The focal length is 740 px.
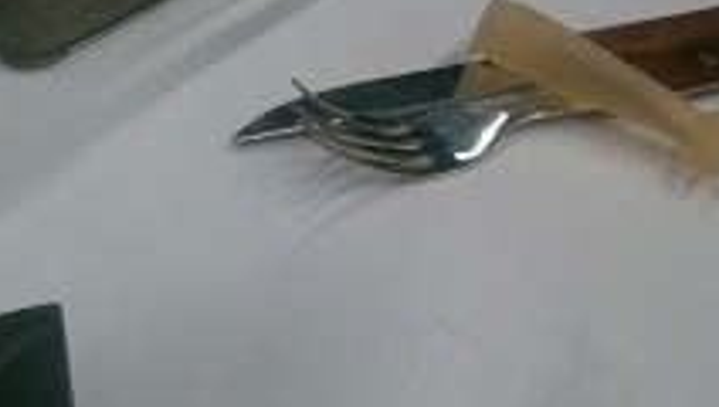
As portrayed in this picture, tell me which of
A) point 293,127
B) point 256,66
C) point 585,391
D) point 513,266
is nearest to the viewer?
point 585,391

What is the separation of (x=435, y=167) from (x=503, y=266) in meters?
0.034

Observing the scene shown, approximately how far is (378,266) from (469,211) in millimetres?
31

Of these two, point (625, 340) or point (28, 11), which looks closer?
point (625, 340)

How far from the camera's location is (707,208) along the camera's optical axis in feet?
0.658

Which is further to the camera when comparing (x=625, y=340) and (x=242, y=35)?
(x=242, y=35)

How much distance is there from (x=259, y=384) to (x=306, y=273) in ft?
0.102

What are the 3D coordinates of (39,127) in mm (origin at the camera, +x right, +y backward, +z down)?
(-82, -191, -19)

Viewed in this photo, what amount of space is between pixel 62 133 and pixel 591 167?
5.57 inches

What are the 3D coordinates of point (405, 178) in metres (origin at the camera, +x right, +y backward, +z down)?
(0.012, -0.194, -0.006)

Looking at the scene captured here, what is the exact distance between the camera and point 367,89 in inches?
8.34

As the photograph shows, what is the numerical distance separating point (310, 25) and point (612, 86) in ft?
0.308

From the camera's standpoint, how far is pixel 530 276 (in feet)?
0.576

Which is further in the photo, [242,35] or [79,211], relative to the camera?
[242,35]

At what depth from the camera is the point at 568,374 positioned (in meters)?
0.157

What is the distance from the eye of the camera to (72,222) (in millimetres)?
170

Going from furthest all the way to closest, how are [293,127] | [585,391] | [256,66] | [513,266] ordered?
1. [256,66]
2. [293,127]
3. [513,266]
4. [585,391]

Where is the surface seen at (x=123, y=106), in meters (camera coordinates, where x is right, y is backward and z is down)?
(-0.063, -0.201, -0.025)

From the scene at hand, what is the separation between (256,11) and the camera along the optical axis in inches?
9.48

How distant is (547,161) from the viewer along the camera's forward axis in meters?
0.207

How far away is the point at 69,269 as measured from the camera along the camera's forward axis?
161 mm

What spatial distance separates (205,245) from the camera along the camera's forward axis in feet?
0.558

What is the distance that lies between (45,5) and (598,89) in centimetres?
15.0
